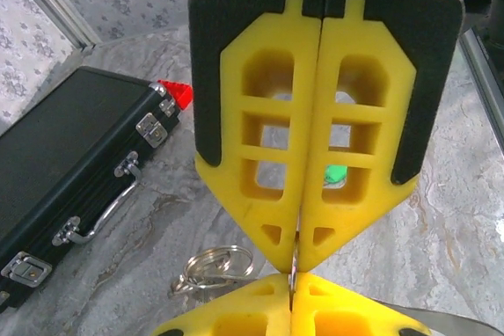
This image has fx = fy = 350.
is the black case at <71, 157> left of the jaws
Reply YES or NO.
YES
How far ahead, along the approach direction, is the black case at <71, 157> from the gripper fingers? Use a full sentence.
The axial distance from the jaws to the black case at <71, 157> is 28 cm.
